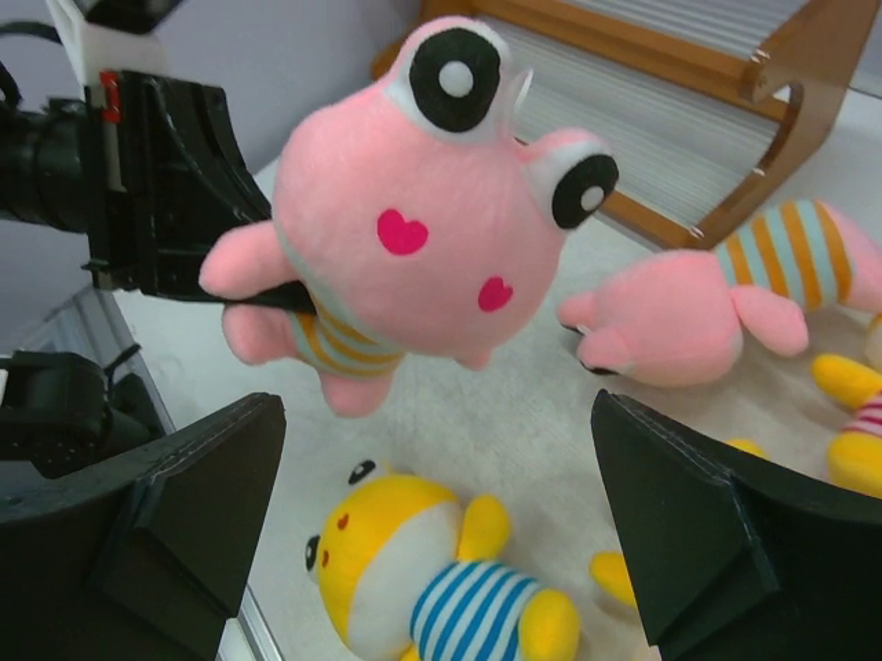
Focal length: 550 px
The blue-striped yellow toy at (415, 585) and the pink toy at (421, 226): which one is farther from the gripper's fingertips?
A: the blue-striped yellow toy
B: the pink toy
A: the blue-striped yellow toy
With the pink toy at (421, 226) as the destination, does the pink-striped shirt at (868, 419) travel closer to the camera or farther from the camera?
A: closer
B: farther
A: closer
Relative to the pink-striped shirt at (868, 419), is the gripper positioned on the left or the right in this image?
A: left
B: right
A: left
For the pink-striped shirt at (868, 419) to reach the blue-striped yellow toy at (415, 585), which vertical direction in the image does it need to move?
A: up
B: down
B: down
